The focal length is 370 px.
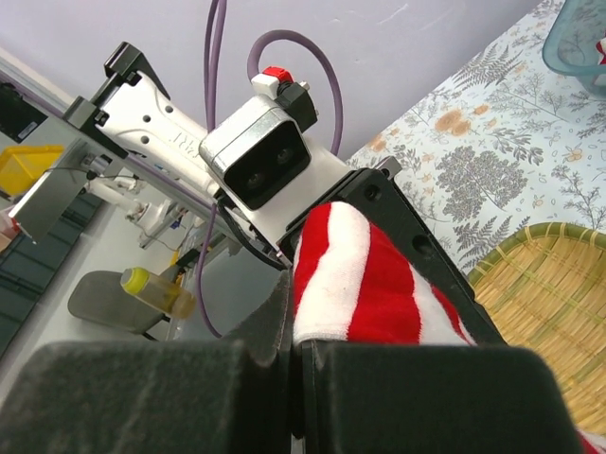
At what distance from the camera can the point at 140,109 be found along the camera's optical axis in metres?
0.325

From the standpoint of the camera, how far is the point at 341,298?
95 mm

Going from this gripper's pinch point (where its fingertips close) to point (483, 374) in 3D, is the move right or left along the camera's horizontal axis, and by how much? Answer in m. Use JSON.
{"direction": "right", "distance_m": 0.017}

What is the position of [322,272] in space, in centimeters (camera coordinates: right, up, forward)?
(0.5, -1.2, 10.5)

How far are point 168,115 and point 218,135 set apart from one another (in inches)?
7.40

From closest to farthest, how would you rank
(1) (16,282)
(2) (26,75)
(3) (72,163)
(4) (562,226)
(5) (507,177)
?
(4) (562,226) → (5) (507,177) → (2) (26,75) → (3) (72,163) → (1) (16,282)

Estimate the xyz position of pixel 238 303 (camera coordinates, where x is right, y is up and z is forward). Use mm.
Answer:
(-135, -149, 771)

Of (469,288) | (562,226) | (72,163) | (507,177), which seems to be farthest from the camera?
(72,163)

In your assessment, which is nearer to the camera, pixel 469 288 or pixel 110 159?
pixel 469 288

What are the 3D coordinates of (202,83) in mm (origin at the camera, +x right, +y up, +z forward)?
(-191, 279, 699)

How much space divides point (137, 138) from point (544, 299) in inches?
15.55

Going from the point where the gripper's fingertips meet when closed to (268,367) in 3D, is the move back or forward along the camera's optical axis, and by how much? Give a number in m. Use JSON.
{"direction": "back", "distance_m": 0.106}

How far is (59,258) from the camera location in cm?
229.2

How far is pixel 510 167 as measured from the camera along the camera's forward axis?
1.517 ft

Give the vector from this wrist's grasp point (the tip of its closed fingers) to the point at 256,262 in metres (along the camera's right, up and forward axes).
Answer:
(-0.102, -0.050, 0.668)

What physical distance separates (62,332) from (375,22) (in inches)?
90.92

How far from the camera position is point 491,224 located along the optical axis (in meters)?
0.436

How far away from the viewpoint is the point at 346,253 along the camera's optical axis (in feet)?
0.367

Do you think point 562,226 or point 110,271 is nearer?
point 562,226

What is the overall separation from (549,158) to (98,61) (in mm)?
737

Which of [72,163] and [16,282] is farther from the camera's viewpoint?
[16,282]

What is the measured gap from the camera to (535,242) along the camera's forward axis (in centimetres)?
35.5

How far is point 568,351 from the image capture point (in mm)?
305

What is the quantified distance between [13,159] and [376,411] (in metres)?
3.111

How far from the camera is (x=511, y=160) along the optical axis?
0.468 metres

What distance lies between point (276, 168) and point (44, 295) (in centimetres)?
250.0

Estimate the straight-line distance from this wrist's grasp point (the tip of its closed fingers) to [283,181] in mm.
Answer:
62
